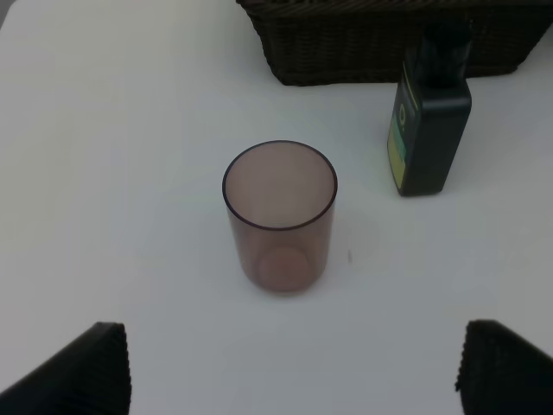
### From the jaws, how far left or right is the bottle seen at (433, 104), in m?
0.096 m to the right

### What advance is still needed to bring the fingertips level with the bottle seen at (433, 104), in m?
0.239 m

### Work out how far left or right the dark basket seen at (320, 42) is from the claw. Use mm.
31 mm to the right

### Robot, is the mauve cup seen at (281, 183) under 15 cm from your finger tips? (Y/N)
N

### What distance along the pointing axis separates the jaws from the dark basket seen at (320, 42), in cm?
36.9 cm

